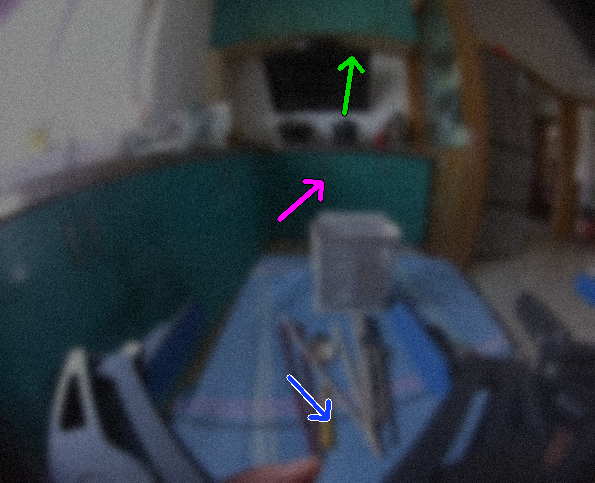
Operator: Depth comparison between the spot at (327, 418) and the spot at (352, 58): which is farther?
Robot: The spot at (352, 58)
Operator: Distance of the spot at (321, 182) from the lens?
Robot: 1.65 meters
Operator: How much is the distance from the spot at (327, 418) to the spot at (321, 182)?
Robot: 1.58 meters
